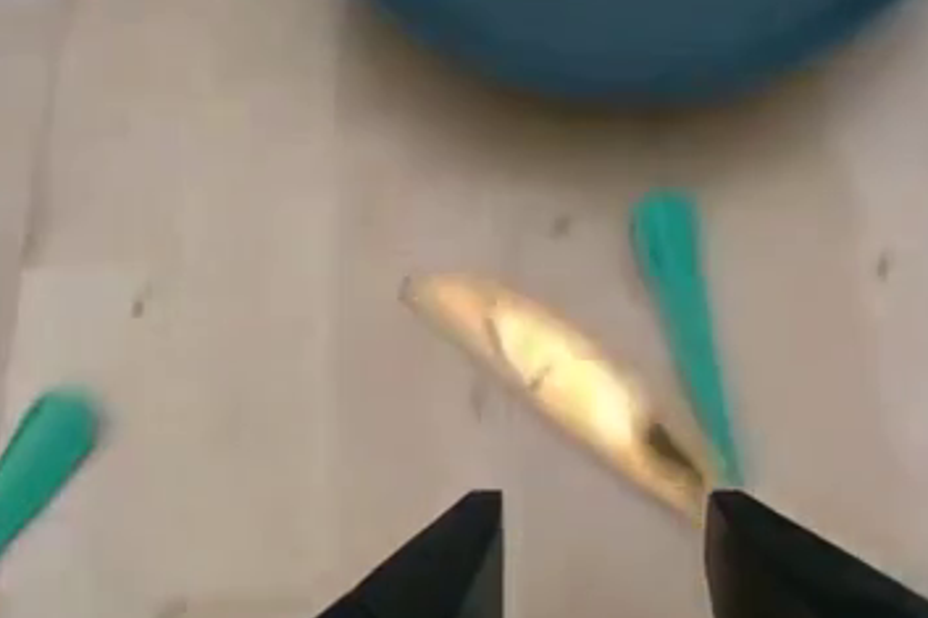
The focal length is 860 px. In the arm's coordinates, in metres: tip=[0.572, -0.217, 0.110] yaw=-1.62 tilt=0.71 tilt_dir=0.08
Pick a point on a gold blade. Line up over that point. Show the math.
Gold blade: pixel (513, 335)
Spot straight below the gripper: (619, 595)
Gap right in the picture: about -0.024 m
Gap up in the picture: about 0.066 m
Picture right, in the arm's axes = (cos(yaw), sin(yaw)) = (cos(-1.62), sin(-1.62)) = (-0.049, -0.999)
Picture up, in the arm's axes = (-sin(yaw), cos(yaw)) = (0.999, -0.049)
Move = gap right * picture right + gap up * picture up = -0.024 * (-0.049, -0.999) + 0.066 * (0.999, -0.049) = (0.067, 0.021) m
Target = tip + move = (0.572, -0.217) + (0.067, 0.021) = (0.639, -0.196) m
Length of the move = sqrt(0.067^2 + 0.021^2) = 0.070 m
Lined up to begin with (within 0.02 m)? 0.070 >= 0.02, so no
